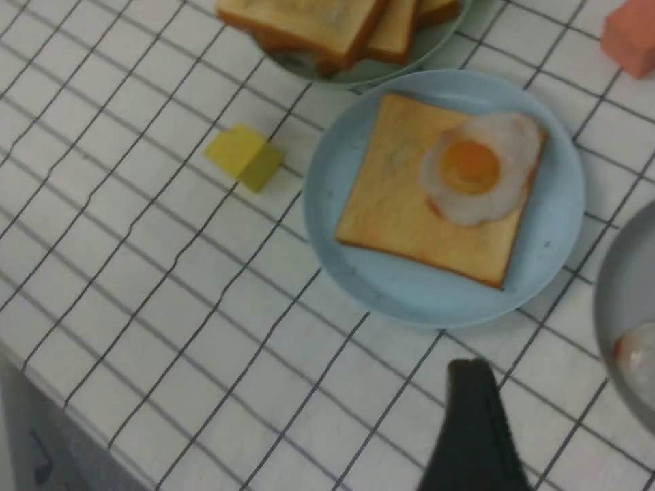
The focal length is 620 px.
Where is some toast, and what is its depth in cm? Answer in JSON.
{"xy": [391, 222], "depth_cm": 41.7}
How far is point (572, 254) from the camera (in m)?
0.400
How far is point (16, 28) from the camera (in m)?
0.585
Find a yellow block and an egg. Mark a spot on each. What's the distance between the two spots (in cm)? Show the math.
Yellow block: at (240, 151), depth ≈ 44.4 cm
Egg: at (479, 159), depth ≈ 40.6 cm
Offset across the image ≈ 16.5 cm
Depth offset = 44.4 - 40.6 = 3.8 cm
Total distance = √(offset across the image² + depth offset²) = √(16.5² + 3.8²) = 16.9 cm
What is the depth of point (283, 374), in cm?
42.3
